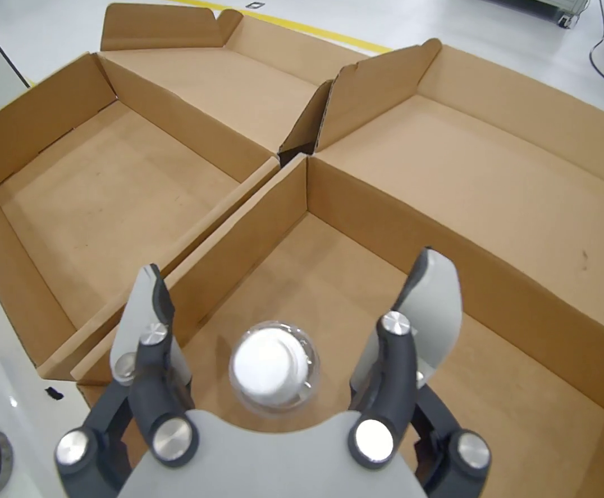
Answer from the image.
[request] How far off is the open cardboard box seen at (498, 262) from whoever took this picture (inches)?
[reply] Roughly 6.4 in.
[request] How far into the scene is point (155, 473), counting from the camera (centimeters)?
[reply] Roughly 4.9 cm.
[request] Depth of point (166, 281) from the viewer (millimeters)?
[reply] Roughly 161 mm.
